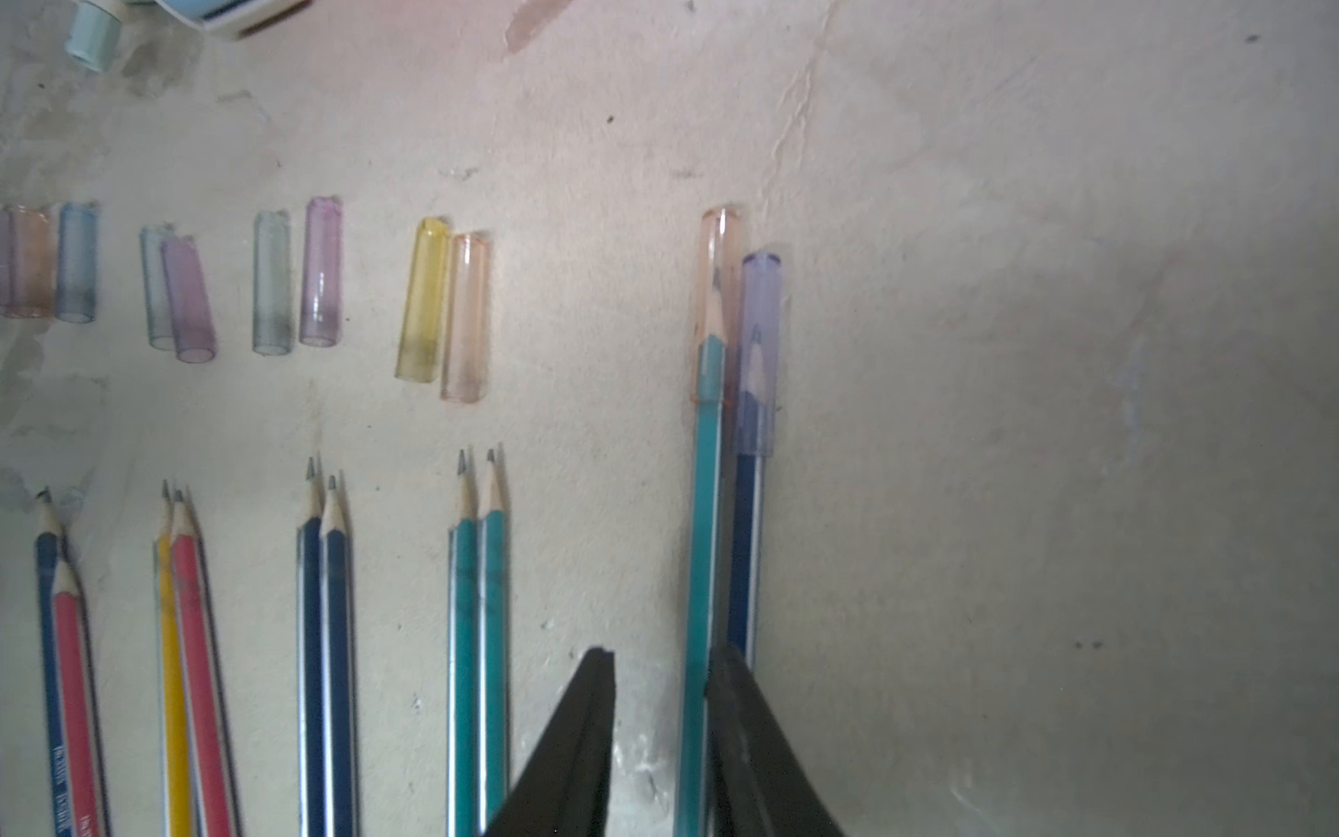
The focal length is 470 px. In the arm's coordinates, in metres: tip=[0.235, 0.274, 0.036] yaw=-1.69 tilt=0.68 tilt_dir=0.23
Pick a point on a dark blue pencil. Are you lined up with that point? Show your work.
Dark blue pencil: at (747, 550)
Where the gripper would land, going straight down: (687, 651)
Gap right in the image ≈ 0.015 m
Gap up in the image ≈ 0.024 m
Image right, in the arm's axes = (cos(yaw), sin(yaw)) = (cos(-1.69), sin(-1.69)) = (-0.119, -0.993)
Image up, in the arm's axes = (-sin(yaw), cos(yaw)) = (0.993, -0.119)
Move = gap right × image right + gap up × image up = 0.015 × (-0.119, -0.993) + 0.024 × (0.993, -0.119) = (0.022, -0.018) m
New position = tip + move = (0.235, 0.274) + (0.022, -0.018) = (0.257, 0.256) m
Distance to move = √(0.022² + (-0.018)²) = 0.028 m
Lined up (within 0.02 m)? 0.028 ≥ 0.02, so no
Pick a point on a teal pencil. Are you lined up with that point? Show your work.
Teal pencil: at (706, 508)
Where the gripper would land, going straight down: (687, 651)
Gap right in the image ≈ 0.006 m
Gap up in the image ≈ 0.033 m
Image right, in the arm's axes = (cos(yaw), sin(yaw)) = (cos(-1.69), sin(-1.69)) = (-0.119, -0.993)
Image up, in the arm's axes = (-sin(yaw), cos(yaw)) = (0.993, -0.119)
Move = gap right × image right + gap up × image up = 0.006 × (-0.119, -0.993) + 0.033 × (0.993, -0.119) = (0.032, -0.010) m
New position = tip + move = (0.235, 0.274) + (0.032, -0.010) = (0.267, 0.264) m
Distance to move = √(0.032² + (-0.010)²) = 0.034 m
Lined up (within 0.02 m)? 0.034 ≥ 0.02, so no
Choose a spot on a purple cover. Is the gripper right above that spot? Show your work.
Purple cover: at (761, 349)
Where the gripper would land, going straight down: (687, 651)
Gap right in the image ≈ 0.020 m
Gap up in the image ≈ 0.071 m
Image right, in the arm's axes = (cos(yaw), sin(yaw)) = (cos(-1.69), sin(-1.69)) = (-0.119, -0.993)
Image up, in the arm's axes = (-sin(yaw), cos(yaw)) = (0.993, -0.119)
Move = gap right × image right + gap up × image up = 0.020 × (-0.119, -0.993) + 0.071 × (0.993, -0.119) = (0.068, -0.028) m
New position = tip + move = (0.235, 0.274) + (0.068, -0.028) = (0.303, 0.246) m
Distance to move = √(0.068² + (-0.028)²) = 0.074 m
Lined up (within 0.02 m)? 0.074 ≥ 0.02, so no
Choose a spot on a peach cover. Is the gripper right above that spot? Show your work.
Peach cover: at (720, 289)
Where the gripper would land, going straight down: (687, 651)
Gap right in the image ≈ 0.010 m
Gap up in the image ≈ 0.088 m
Image right, in the arm's axes = (cos(yaw), sin(yaw)) = (cos(-1.69), sin(-1.69)) = (-0.119, -0.993)
Image up, in the arm's axes = (-sin(yaw), cos(yaw)) = (0.993, -0.119)
Move = gap right × image right + gap up × image up = 0.010 × (-0.119, -0.993) + 0.088 × (0.993, -0.119) = (0.086, -0.020) m
New position = tip + move = (0.235, 0.274) + (0.086, -0.020) = (0.321, 0.254) m
Distance to move = √(0.086² + (-0.020)²) = 0.088 m
Lined up (within 0.02 m)? 0.088 ≥ 0.02, so no
